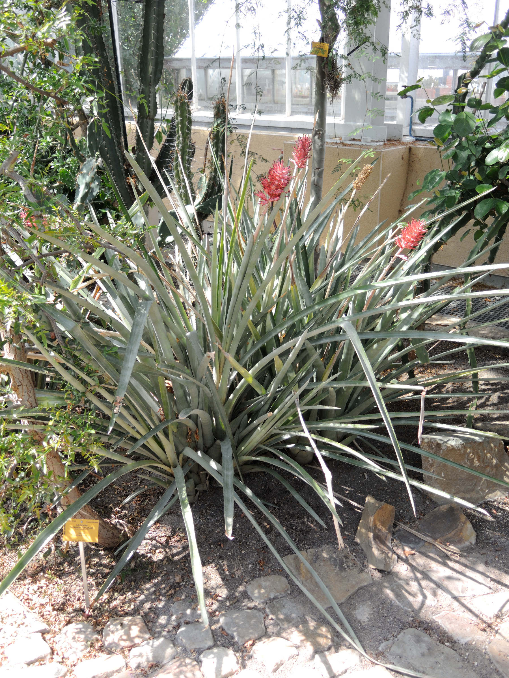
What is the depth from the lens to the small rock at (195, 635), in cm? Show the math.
Edge pixels: (176, 636), (212, 636)
Real span parallel to the image plane ~ 10.4 cm
Span in the image = 212 - 176 = 36 px
Focal length ~ 650 px
Distance = focal length * real span / span in the image = 650 * 10.4 / 36 = 187.8 cm
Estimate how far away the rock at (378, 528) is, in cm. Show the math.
Edge pixels: (370, 495), (374, 568)
Real span parallel to the image plane ~ 24.6 cm
Span in the image = sqrt((374 - 370)**2 + (568 - 495)**2) = 73 px
Distance = focal length * real span / span in the image = 650 * 24.6 / 73 = 219.0 cm
